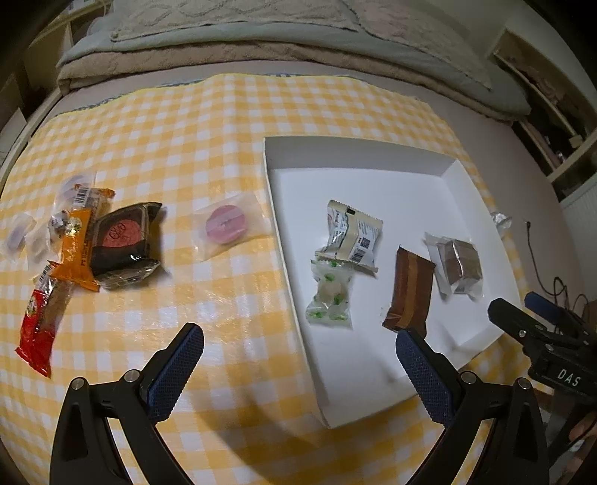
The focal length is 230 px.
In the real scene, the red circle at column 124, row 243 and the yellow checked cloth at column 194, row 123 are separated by 22.6 cm, point to point.
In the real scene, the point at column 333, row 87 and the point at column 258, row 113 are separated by 17.1 cm, point to point.
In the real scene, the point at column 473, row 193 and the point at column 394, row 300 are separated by 24.9 cm, point to point.
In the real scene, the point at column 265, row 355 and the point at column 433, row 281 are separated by 21.0 cm, point to point.
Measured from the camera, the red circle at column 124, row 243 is 19.9 cm away.
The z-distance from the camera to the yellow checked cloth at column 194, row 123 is 30.8 cm.
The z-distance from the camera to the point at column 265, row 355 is 21.4 cm.
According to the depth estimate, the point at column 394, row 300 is 23.0 cm from the camera.
